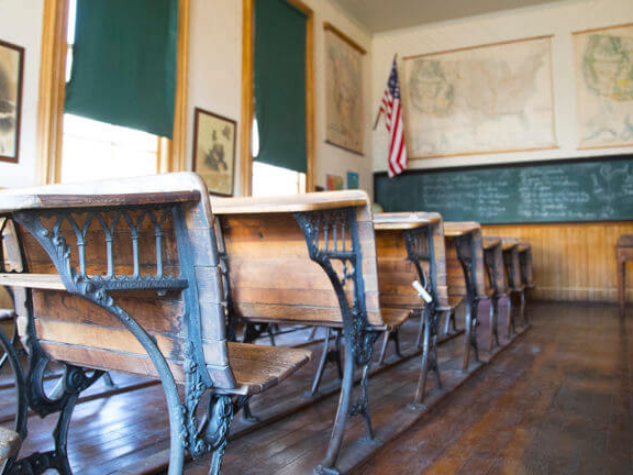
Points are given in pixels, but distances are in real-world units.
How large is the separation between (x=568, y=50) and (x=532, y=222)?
2.51 meters

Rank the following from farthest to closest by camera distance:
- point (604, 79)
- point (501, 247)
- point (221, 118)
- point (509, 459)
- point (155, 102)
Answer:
point (604, 79) → point (221, 118) → point (155, 102) → point (501, 247) → point (509, 459)

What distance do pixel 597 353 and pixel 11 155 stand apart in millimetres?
4115

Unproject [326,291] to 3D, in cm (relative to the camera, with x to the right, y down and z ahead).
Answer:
(3, 17, 154)

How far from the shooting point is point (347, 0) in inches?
290

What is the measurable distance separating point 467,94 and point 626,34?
2129mm

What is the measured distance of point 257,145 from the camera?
568 centimetres

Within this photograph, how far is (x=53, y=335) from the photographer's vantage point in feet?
3.84

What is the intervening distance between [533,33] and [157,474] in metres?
8.13

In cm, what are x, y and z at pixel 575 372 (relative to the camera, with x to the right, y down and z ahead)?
(144, 75, 293)

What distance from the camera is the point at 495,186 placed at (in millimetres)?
7692

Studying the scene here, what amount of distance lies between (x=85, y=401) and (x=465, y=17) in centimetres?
793

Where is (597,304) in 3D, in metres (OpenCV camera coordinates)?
(3.77, 0.90, 7.09)

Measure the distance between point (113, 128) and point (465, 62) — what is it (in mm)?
5818

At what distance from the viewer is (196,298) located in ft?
2.94

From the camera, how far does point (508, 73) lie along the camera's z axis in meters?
7.74

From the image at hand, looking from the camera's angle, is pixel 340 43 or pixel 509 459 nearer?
pixel 509 459

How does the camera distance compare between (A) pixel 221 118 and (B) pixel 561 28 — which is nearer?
(A) pixel 221 118

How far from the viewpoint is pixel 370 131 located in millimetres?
8438

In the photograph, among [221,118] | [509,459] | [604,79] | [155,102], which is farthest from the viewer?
[604,79]

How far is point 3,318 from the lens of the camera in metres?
1.80

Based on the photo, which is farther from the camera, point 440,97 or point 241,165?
point 440,97

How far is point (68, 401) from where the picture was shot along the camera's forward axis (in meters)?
1.21
